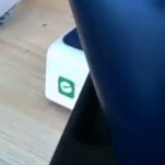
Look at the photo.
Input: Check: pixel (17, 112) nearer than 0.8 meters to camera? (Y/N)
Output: Y.
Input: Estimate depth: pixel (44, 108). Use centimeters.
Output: Approximately 32.8 centimeters.
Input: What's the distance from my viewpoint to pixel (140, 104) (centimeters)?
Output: Approximately 6.1 centimeters.
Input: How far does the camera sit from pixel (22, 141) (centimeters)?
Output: Approximately 29.8 centimeters.
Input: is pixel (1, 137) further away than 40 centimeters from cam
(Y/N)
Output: N.
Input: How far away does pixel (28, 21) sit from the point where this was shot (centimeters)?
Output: Approximately 46.8 centimeters.
